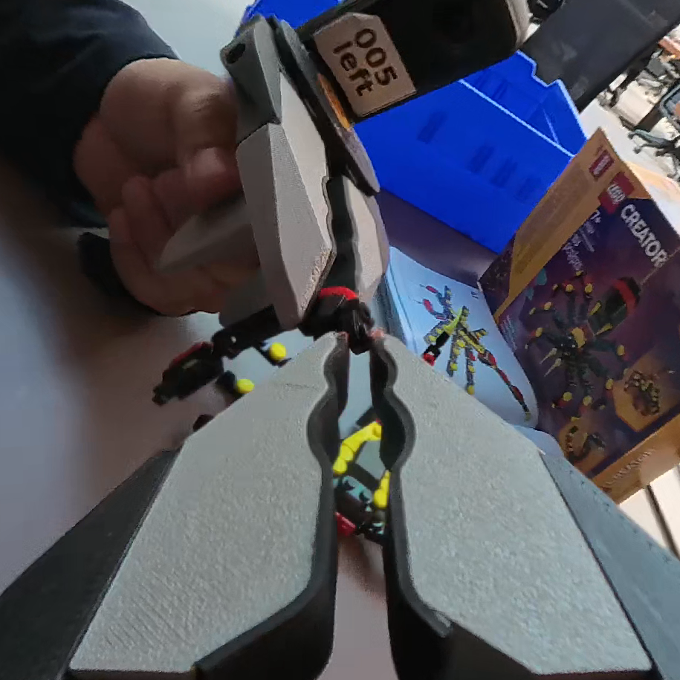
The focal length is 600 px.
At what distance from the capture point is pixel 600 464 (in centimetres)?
32.8

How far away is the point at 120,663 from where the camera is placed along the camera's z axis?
6.2cm

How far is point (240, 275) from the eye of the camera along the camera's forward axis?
236 millimetres

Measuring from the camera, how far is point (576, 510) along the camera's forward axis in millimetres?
82

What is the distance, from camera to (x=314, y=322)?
157mm

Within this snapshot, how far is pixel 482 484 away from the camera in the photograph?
0.087 meters

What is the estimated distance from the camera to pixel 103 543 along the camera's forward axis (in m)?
0.078

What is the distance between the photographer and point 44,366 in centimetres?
24.1

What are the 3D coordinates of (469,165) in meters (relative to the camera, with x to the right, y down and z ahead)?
(0.101, -0.132, 0.478)

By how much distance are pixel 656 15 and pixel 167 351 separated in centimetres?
156.7

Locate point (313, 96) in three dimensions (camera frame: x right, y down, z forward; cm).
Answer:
(-0.9, -8.6, 22.6)

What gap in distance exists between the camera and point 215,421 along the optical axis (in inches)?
4.03

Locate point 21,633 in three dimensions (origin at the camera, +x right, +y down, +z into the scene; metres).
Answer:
(-0.036, 0.034, 0.066)
